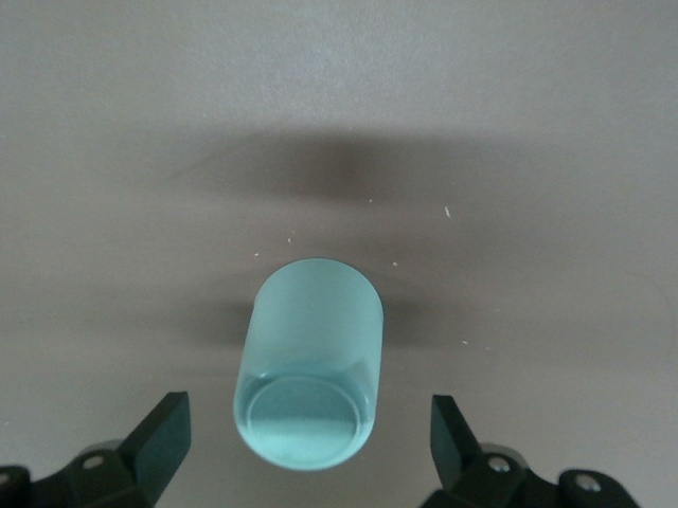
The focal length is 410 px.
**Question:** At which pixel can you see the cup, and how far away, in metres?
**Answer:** 309,360, 0.153 m

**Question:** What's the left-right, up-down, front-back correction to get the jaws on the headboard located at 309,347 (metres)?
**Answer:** No headboard visible

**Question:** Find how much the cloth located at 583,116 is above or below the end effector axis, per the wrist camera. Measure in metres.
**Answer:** Cloth not visible

